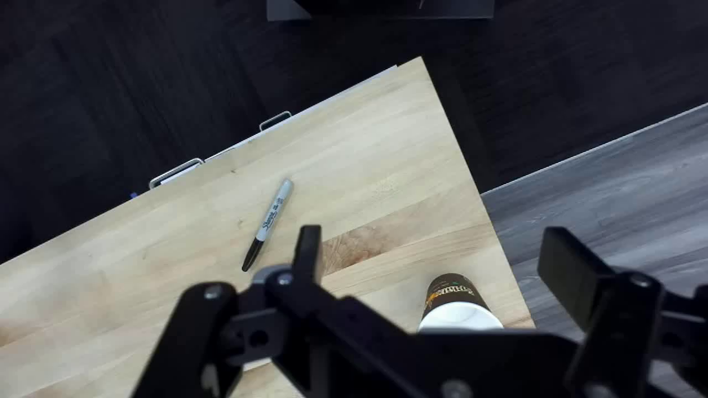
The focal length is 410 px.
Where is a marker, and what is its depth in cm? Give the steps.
Position in the image: (266, 224)
Edge pixels: (244, 271), (289, 180)
Apparent size = sqrt((289 - 244)^2 + (271 - 180)^2) = 102 px
Actual size: about 13.4 cm
Depth = focal length * actual size / apparent size = 410 * 13.4 / 102 = 53.9 cm
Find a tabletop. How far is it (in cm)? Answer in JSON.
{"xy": [381, 137], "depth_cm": 47.5}
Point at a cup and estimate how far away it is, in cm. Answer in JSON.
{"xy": [456, 303], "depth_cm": 39.1}
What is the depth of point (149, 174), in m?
1.474
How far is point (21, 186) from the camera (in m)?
1.544
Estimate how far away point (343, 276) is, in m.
0.517
